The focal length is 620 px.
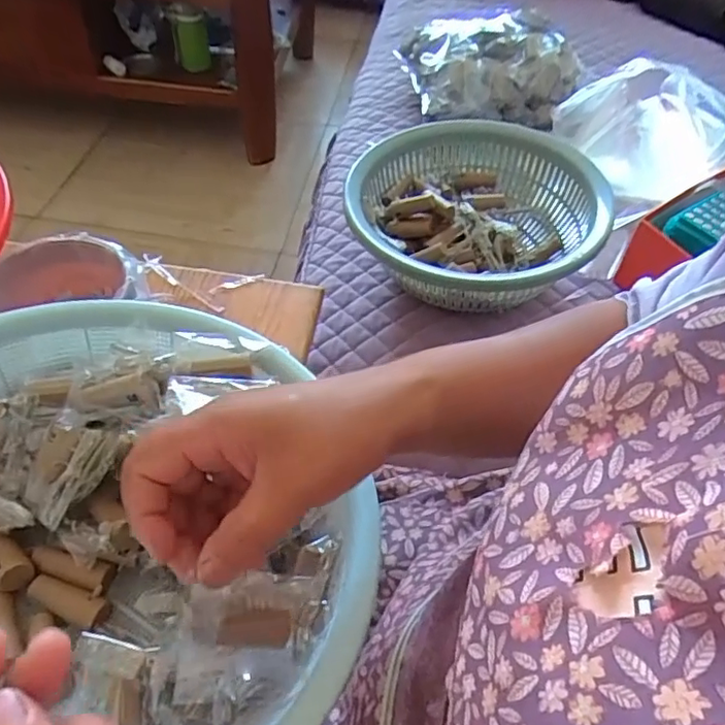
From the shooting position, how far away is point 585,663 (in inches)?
7.25

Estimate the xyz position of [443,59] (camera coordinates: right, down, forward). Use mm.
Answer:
(120, -446, 907)

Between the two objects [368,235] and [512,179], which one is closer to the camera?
[368,235]

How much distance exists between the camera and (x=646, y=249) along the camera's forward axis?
714 millimetres

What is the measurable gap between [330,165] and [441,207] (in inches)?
14.30

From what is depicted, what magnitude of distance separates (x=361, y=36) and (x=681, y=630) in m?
2.25

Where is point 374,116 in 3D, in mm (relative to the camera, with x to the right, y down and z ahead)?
(20, -402, 1006)

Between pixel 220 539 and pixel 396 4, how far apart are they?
132.2 centimetres

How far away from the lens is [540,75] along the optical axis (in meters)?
0.90

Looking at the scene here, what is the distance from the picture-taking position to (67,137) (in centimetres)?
165.0

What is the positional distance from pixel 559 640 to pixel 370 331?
51.8 cm

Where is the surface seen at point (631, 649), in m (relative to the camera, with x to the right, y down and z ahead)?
(0.078, 0.083, 0.179)

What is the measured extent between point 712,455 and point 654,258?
0.59 metres

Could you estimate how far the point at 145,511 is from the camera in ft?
0.88

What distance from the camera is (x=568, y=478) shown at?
236 millimetres

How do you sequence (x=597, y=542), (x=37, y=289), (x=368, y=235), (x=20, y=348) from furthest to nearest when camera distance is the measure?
(x=368, y=235), (x=37, y=289), (x=20, y=348), (x=597, y=542)

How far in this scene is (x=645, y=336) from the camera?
232 mm

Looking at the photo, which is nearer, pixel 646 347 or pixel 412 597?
pixel 646 347

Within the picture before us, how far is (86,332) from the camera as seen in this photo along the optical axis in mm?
432

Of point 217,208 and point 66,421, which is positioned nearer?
point 66,421

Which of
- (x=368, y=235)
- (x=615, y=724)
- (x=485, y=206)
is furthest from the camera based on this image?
(x=485, y=206)

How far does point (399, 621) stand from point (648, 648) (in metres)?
0.20

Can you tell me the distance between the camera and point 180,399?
390mm
